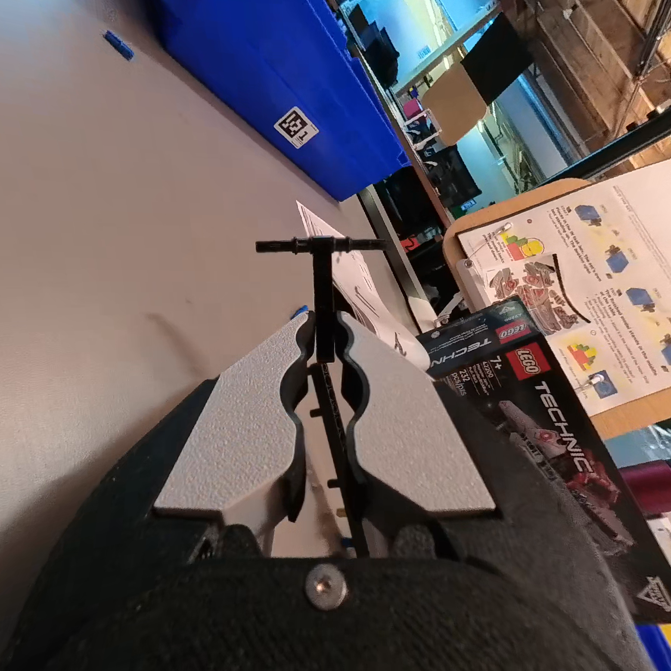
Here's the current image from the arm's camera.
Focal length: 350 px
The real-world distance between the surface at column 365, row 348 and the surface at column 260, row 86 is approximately 31cm.
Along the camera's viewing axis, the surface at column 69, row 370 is 12cm out.
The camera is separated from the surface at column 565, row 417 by 33cm.
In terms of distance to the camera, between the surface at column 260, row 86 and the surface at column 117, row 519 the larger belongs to the surface at column 260, row 86.
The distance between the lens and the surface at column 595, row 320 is 46cm.
